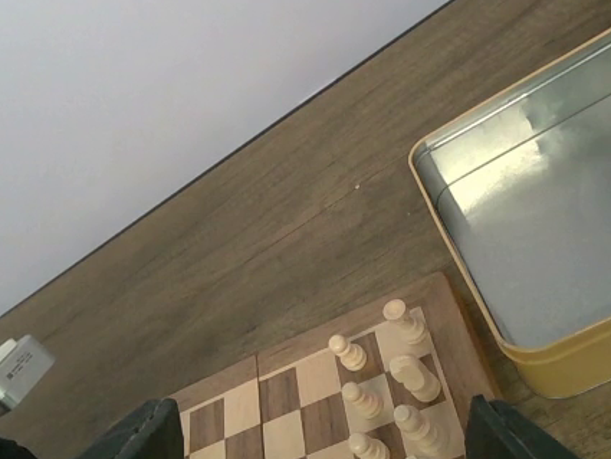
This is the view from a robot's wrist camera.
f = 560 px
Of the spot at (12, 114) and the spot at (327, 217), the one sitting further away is the spot at (12, 114).
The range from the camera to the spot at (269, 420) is 35.7 cm.
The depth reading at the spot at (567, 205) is 36.4 cm.
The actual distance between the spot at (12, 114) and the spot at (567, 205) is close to 53.5 cm.
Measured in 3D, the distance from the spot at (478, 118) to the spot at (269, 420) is 24.6 cm.
